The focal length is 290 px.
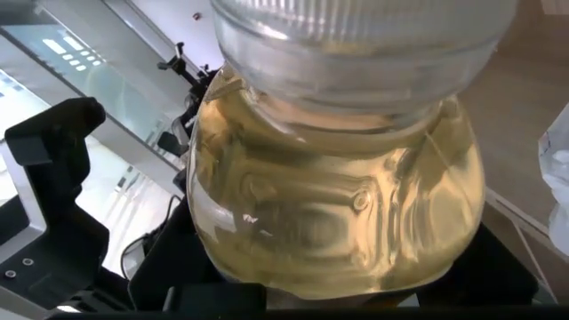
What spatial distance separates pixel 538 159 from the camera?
50.3 centimetres
